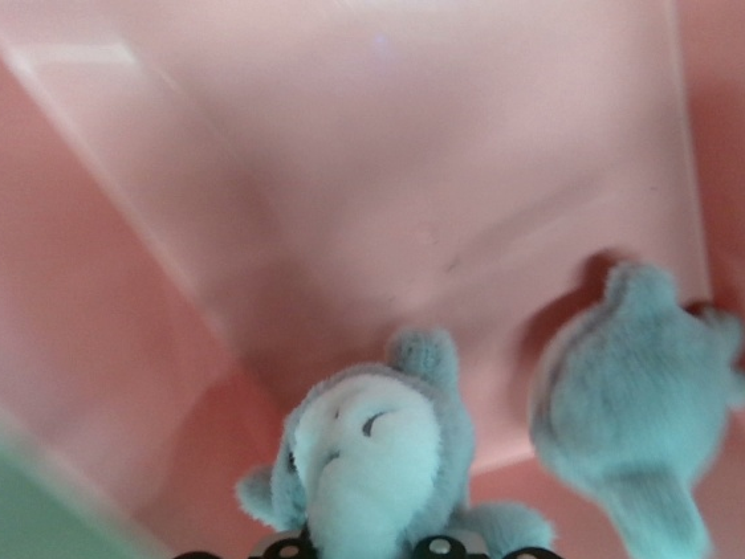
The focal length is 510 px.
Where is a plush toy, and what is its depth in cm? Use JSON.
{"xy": [638, 383], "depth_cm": 19.3}
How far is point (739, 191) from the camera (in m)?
0.18
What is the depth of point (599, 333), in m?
0.20
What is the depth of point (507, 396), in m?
0.27
